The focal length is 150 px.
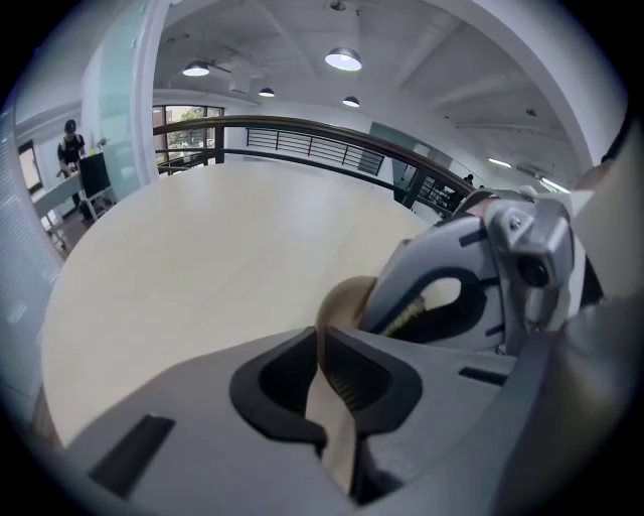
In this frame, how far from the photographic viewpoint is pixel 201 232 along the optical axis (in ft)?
0.695

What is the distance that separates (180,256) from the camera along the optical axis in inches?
6.65

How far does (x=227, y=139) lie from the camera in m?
4.252

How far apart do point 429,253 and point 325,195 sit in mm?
389

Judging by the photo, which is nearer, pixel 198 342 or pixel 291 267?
pixel 198 342

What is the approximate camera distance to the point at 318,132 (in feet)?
2.254

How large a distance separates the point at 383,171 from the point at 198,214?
6.131 m

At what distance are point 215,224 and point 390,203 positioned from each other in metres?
0.551

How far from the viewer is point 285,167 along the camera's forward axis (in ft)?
1.891

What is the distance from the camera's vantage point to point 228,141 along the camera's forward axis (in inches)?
170.67

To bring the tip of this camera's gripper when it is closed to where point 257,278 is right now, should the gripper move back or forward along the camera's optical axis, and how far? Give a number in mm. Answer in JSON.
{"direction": "forward", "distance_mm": 64}

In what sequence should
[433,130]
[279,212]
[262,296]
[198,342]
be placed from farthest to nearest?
1. [433,130]
2. [279,212]
3. [262,296]
4. [198,342]

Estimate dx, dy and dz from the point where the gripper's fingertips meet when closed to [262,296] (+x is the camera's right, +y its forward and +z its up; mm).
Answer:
(-72, 49, 6)

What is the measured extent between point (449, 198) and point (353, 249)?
5.833 metres

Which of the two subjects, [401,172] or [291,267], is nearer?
[291,267]

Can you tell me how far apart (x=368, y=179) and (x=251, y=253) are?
0.835m

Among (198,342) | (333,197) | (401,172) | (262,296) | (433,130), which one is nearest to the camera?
(198,342)

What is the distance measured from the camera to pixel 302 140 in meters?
4.906

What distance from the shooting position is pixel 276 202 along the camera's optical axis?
33.0 centimetres

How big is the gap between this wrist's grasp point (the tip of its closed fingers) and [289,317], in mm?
56

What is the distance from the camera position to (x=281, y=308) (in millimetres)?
153

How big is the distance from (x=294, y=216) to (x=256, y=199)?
113 millimetres

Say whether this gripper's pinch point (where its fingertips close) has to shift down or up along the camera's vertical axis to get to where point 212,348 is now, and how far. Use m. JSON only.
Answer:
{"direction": "down", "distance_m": 0.033}

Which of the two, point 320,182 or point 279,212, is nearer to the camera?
point 279,212

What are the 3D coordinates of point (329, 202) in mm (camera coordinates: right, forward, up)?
(26, 388, 138)

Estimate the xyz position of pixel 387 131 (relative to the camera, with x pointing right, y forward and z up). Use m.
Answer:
(2.435, 4.260, 4.378)

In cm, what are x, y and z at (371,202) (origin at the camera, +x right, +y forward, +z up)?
(17.0, 46.6, 17.0)
